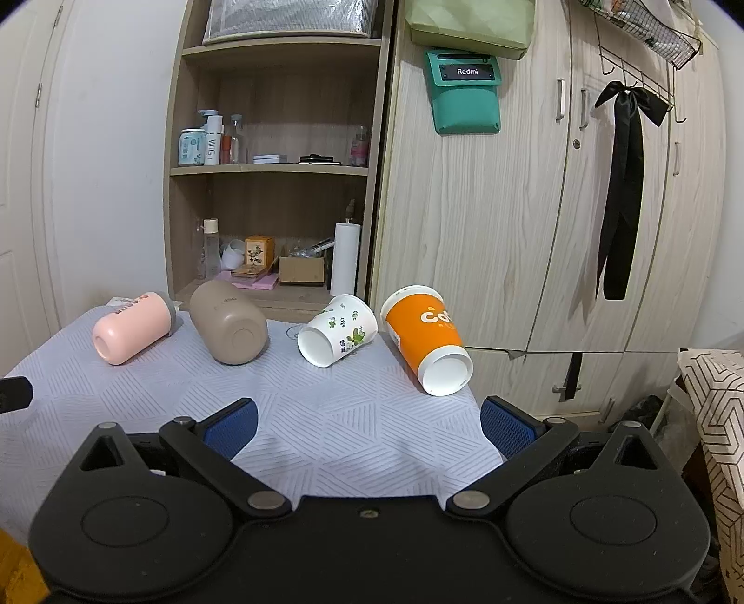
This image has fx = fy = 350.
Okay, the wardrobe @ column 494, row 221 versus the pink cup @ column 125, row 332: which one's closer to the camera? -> The pink cup
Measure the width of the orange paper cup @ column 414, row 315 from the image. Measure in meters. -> 0.066 meters
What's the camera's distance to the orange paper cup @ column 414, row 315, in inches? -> 15.8 inches
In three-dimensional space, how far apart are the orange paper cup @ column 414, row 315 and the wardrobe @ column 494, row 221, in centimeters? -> 37.6 centimeters
